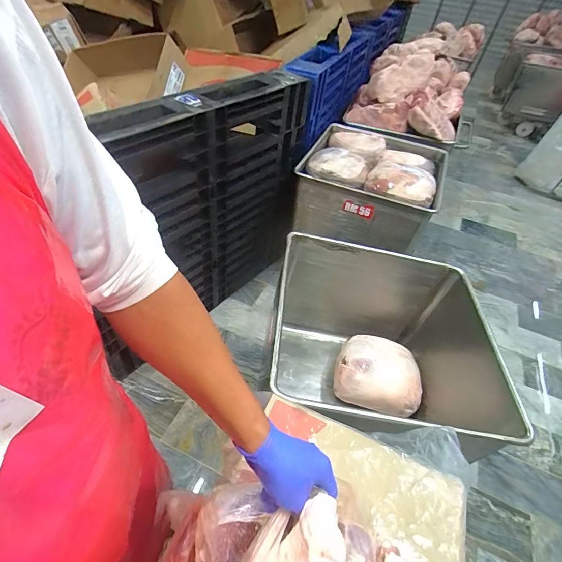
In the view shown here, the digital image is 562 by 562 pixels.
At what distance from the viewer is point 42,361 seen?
19.2cm

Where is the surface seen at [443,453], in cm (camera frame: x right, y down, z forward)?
(33.1, 35.5, 69.8)

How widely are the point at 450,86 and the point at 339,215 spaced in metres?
1.452

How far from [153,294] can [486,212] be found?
2.649 meters

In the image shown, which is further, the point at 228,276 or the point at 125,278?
the point at 228,276

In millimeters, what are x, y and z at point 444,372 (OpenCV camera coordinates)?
(628, 354, 1328)

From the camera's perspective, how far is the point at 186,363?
14.11 inches

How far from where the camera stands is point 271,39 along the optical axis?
2168 mm

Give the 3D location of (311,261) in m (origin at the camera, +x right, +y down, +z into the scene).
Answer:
(0.108, -0.069, 1.278)

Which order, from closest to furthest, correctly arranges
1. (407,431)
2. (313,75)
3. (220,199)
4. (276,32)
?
(407,431)
(220,199)
(313,75)
(276,32)

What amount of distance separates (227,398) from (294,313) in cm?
109.5

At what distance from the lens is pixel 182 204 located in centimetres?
122.8

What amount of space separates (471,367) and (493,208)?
166.2cm

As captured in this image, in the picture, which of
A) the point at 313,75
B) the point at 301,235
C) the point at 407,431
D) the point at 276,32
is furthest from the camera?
the point at 276,32

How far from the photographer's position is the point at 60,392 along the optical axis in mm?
208

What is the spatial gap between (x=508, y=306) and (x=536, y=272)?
0.401 m

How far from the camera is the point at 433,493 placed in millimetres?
592

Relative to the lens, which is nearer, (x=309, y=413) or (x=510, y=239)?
(x=309, y=413)

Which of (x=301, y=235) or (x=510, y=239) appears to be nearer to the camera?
(x=301, y=235)

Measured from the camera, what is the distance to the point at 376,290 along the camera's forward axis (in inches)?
52.66

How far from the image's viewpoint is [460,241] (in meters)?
2.301

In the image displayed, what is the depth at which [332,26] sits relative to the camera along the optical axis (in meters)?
1.875

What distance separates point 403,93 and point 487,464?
179.6cm
